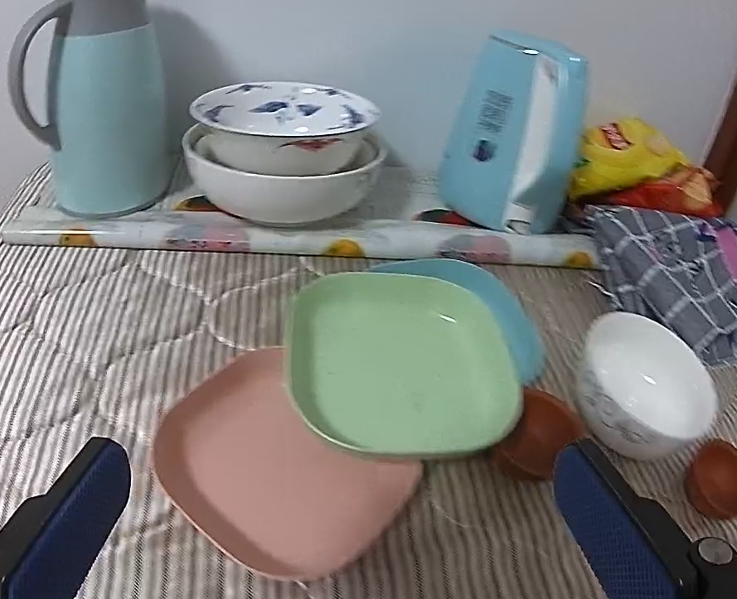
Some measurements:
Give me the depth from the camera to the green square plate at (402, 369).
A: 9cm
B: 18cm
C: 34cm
C
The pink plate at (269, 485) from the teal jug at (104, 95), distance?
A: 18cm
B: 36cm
B
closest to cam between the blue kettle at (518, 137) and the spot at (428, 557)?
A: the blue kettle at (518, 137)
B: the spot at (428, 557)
B
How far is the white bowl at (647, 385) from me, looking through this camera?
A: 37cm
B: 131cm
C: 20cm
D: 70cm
A
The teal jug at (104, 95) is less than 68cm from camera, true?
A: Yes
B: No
A
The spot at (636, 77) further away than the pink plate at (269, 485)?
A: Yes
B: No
A
